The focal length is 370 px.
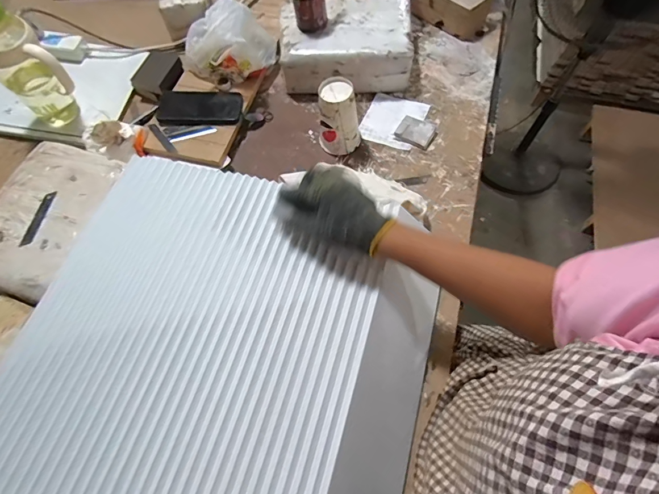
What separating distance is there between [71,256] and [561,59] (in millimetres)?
1835

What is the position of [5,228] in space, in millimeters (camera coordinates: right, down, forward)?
(-515, -29, 590)

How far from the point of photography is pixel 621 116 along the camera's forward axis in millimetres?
1631

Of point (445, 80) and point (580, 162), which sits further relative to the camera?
point (580, 162)

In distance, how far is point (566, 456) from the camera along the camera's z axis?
19.7cm

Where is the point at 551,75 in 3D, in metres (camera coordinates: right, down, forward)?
(0.955, -0.737, 1.594)

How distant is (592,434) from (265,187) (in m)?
0.510

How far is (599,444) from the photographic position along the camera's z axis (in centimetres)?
18.7

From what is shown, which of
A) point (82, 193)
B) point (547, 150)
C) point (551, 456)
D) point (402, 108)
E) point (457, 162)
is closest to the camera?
point (551, 456)

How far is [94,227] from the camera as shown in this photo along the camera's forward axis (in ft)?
1.937

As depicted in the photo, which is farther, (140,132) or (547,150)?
(547,150)

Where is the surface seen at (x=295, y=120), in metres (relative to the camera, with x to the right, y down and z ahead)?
(-0.072, -0.272, 0.793)

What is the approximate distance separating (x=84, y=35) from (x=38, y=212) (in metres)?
0.509

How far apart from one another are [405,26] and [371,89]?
0.443 ft

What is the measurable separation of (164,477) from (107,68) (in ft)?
2.766

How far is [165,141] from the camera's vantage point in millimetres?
739

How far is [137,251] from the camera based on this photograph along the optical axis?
22.72 inches

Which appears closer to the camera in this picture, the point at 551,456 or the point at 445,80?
the point at 551,456

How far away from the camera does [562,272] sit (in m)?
0.387

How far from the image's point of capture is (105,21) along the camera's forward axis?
0.953 metres

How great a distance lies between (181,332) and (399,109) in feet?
1.941

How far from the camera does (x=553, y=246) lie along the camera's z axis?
1.489 metres

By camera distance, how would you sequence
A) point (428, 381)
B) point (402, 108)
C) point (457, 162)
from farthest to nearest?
point (402, 108) > point (457, 162) > point (428, 381)
